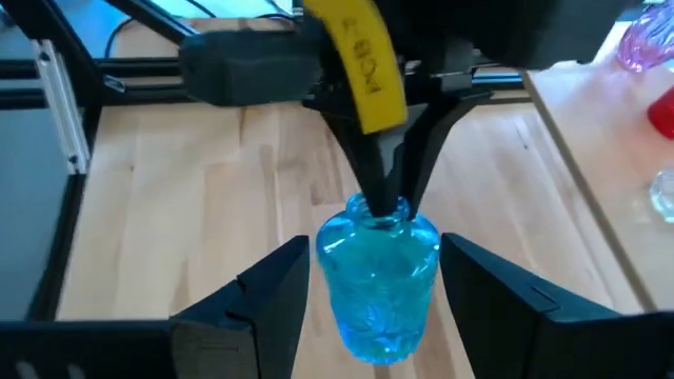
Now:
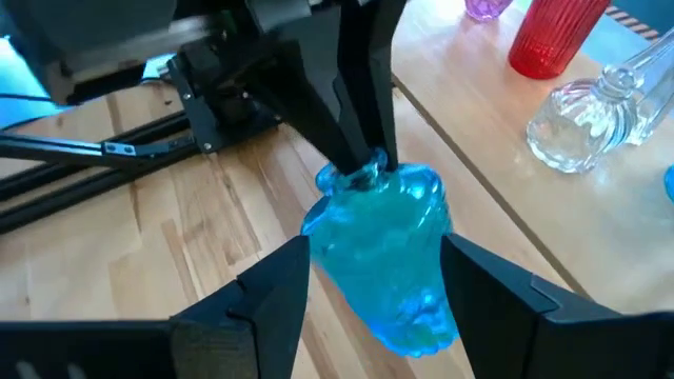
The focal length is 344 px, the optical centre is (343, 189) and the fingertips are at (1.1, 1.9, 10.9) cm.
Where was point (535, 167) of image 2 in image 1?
[651, 216]
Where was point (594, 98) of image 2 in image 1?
out of view
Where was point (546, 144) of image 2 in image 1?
[668, 199]
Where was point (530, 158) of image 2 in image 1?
[648, 206]
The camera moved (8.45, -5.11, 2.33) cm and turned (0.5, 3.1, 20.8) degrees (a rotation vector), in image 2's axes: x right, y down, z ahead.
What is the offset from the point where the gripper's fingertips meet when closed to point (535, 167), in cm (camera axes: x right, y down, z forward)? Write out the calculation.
Same point in image 1: (651, 216)
Lens distortion: small
Without the rotation = (651, 216) rotated by (-0.5, -3.1, -20.8) degrees = (610, 115)
Parallax in x = 610 − 535 = 75 px
Pixels from centre = 610 − 343 = 267 px
Depth = (focal length × move right − pixels from centre × move ahead) ÷ parallax = (344 × 8.45 − 267 × 2.33) ÷ 75 = (2906.8 − 622.11) ÷ 75 = 2284.69 ÷ 75 = 30.5 cm
Right of the camera ≈ 17.2 cm
Down from the camera ≈ -1.9 cm
Offset = (right, down, depth) − fingertips = (17.2, -1.9, 30.5) − (1.1, 1.9, 10.9) = (16.1, -3.8, 19.6) cm
Between the fingers? no
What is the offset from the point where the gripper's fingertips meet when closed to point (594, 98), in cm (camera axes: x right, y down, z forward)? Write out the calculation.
Same point in image 1: out of view, so can't triangulate
Depth ≈ 25.2 cm
Right of the camera ≈ 18.7 cm
Down from the camera ≈ -6.8 cm
Offset = (right, down, depth) − fingertips = (18.7, -6.8, 25.2) − (1.1, 1.9, 10.9) = (17.6, -8.7, 14.3) cm
Between the fingers? no
